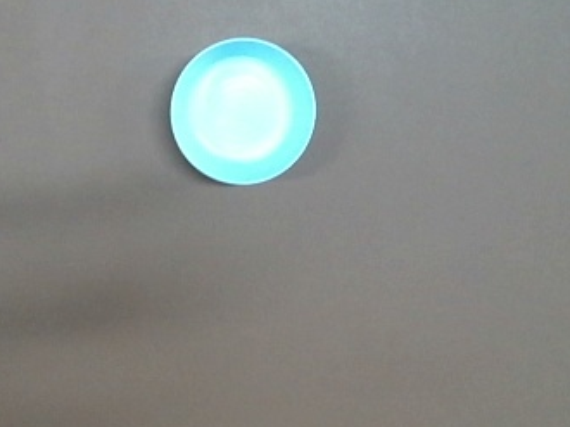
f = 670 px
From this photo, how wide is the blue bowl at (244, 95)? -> 12.3 cm
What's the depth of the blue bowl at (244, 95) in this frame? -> 59.1 cm
